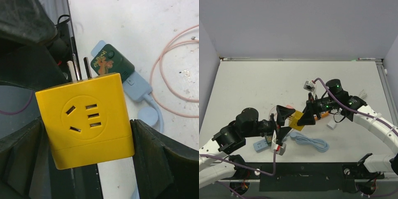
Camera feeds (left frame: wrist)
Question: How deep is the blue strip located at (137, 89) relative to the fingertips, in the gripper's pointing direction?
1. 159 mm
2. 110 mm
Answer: 1

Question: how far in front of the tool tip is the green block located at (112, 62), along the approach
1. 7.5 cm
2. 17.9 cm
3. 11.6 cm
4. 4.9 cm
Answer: 2

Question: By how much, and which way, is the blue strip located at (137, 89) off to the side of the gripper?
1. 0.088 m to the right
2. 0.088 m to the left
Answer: 1

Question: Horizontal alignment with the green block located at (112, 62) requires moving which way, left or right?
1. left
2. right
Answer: 2

